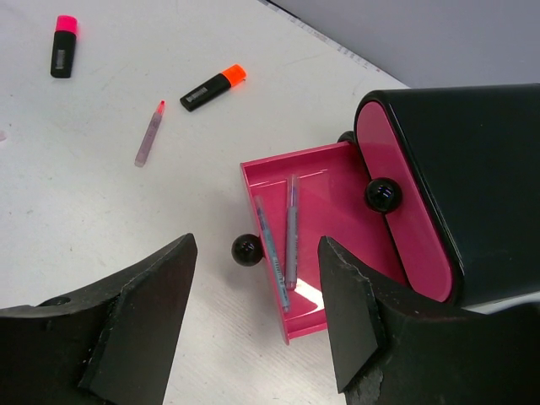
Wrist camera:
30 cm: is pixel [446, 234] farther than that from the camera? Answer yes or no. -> No.
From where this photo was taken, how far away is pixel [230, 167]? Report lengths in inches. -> Approx. 17.0 in.
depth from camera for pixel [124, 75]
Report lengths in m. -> Approx. 0.465 m.
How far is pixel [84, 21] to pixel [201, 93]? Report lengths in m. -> Approx. 0.225 m.
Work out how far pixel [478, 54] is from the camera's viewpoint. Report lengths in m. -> Approx. 0.470 m.
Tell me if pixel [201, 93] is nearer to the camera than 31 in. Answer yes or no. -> Yes.
